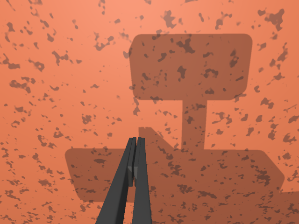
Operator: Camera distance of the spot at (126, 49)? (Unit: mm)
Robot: That's 125 millimetres.
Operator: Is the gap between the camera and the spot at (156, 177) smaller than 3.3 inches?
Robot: no
